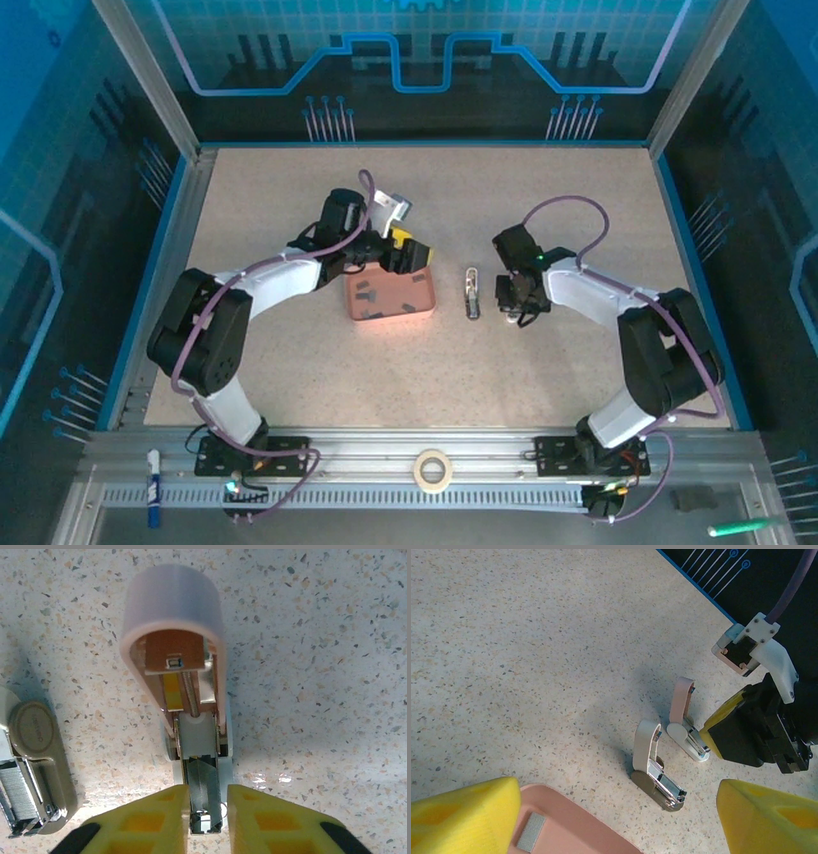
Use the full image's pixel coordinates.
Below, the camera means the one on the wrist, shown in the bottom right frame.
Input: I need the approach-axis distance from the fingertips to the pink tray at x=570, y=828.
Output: About 6.2 centimeters.
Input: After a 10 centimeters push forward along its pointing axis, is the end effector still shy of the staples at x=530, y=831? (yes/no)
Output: No.
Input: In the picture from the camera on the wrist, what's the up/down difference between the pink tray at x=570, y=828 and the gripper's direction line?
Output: 10.9 centimeters down.
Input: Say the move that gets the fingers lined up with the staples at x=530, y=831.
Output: 6.6 centimeters left, then 10.0 centimeters down.
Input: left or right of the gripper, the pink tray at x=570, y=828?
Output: Left.
